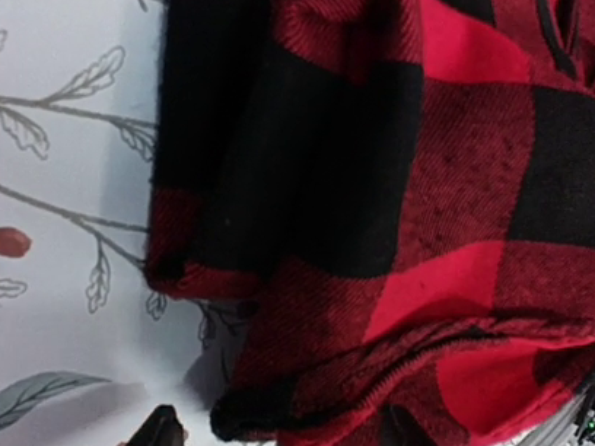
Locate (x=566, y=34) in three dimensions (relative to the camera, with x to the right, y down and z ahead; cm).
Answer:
(9.7, -6.5, 15.1)

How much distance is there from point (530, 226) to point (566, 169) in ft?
0.052

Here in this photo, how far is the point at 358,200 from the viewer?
3.33 inches

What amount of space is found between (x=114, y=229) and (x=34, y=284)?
19mm

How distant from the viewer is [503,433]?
0.124 m

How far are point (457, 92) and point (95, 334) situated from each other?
0.292 ft

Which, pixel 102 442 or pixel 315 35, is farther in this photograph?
pixel 102 442

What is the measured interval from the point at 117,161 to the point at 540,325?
0.105 metres

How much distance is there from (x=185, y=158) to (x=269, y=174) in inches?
0.67

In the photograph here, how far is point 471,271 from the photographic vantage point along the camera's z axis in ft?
0.370

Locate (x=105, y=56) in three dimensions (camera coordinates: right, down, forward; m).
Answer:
(-0.034, -0.029, 0.079)

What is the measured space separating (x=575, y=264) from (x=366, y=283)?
60 millimetres

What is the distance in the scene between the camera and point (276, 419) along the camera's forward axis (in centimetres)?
9.9

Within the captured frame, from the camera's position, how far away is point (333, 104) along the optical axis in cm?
8.6

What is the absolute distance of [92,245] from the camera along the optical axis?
0.088 metres

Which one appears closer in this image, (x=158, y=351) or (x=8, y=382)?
(x=8, y=382)

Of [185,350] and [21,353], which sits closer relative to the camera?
[21,353]

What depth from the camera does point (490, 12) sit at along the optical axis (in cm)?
11.7

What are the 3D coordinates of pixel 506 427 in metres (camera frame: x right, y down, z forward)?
(0.058, 0.058, 0.123)

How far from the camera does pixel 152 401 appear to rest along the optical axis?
4.17 inches

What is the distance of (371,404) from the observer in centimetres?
10.4
